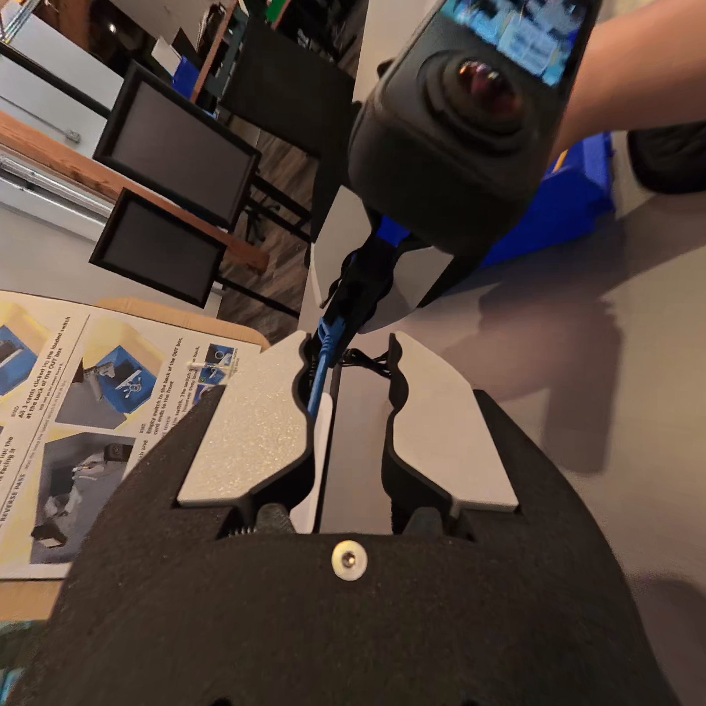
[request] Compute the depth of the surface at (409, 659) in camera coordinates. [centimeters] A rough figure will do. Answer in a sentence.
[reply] The camera is separated from the surface at (409, 659) by 4 cm.
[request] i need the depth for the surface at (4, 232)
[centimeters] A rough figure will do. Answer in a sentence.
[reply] The camera sees the surface at (4, 232) at a depth of 285 cm.
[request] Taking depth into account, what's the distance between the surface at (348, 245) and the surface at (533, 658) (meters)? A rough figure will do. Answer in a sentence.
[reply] In the real scene, the surface at (348, 245) and the surface at (533, 658) are separated by 0.17 m, point to point.
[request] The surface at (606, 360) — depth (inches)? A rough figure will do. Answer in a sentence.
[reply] Measured from the camera, the surface at (606, 360) is 10 in away.
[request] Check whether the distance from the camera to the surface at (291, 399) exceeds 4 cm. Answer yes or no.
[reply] Yes
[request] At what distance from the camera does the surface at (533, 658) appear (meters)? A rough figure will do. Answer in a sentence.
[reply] The z-distance from the camera to the surface at (533, 658) is 0.04 m.
